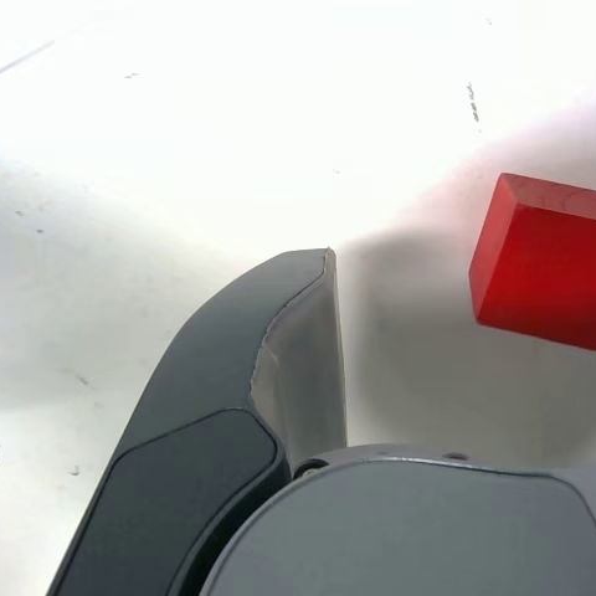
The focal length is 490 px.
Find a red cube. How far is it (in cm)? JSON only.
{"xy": [560, 261], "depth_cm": 13.9}
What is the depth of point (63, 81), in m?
0.185
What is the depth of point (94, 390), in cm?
25.6
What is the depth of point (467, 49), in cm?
15.4
